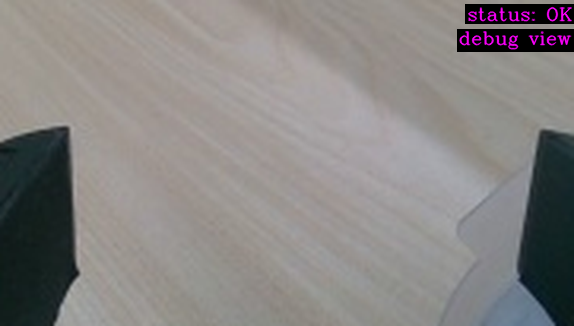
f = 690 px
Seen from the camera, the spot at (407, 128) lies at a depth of 0.201 metres.
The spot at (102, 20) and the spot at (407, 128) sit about 0.121 metres from each other.
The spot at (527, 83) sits 0.205 metres from the camera.
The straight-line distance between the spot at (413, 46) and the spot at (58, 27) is 0.130 metres.
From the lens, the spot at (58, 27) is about 0.249 metres away.
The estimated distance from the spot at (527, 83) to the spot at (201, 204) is 0.101 metres.
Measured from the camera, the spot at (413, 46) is 0.219 metres away.
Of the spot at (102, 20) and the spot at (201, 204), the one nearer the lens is the spot at (201, 204).
